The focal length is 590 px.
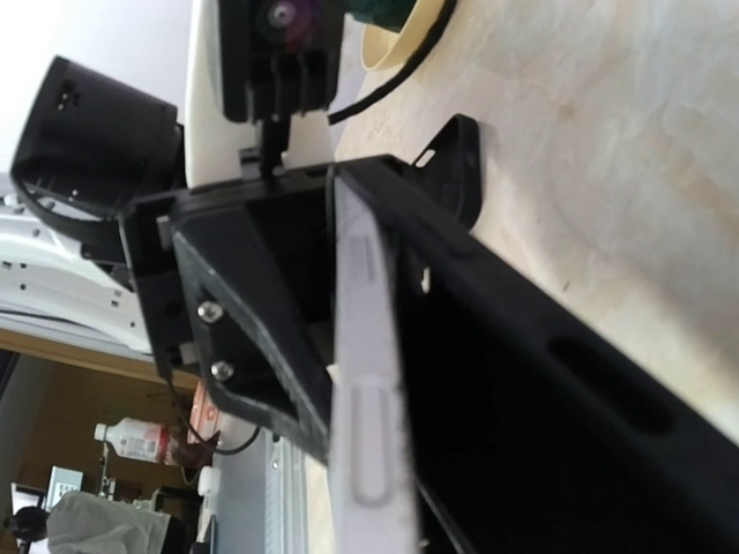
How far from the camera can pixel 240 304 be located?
142 millimetres

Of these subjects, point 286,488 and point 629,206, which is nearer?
point 629,206

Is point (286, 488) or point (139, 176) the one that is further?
point (286, 488)

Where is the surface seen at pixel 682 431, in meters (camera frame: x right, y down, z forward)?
(0.032, 0.015, 0.053)

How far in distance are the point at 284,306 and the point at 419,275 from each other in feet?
0.170

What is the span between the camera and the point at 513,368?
0.243 feet

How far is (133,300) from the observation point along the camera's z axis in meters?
0.545

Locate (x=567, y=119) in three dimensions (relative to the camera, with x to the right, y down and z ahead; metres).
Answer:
(0.088, -0.068, 0.243)

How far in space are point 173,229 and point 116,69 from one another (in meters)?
0.584

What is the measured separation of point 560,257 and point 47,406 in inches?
227.49

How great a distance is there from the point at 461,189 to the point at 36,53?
22.50 inches

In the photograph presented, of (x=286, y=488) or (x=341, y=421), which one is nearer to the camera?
(x=341, y=421)

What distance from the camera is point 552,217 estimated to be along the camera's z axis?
9.41 inches

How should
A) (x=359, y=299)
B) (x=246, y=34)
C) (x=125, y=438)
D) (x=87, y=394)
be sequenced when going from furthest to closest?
(x=87, y=394)
(x=125, y=438)
(x=246, y=34)
(x=359, y=299)

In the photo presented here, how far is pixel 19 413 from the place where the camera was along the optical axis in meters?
4.874

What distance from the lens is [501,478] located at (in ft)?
0.250

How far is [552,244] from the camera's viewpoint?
0.235 meters

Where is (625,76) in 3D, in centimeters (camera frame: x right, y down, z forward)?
(10.1, -7.7, 21.0)

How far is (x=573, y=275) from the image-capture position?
21.7 centimetres

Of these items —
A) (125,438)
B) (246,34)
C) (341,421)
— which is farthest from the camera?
(125,438)

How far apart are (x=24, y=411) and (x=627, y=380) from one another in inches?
232.70

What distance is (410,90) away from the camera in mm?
465

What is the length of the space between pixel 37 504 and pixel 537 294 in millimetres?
4059
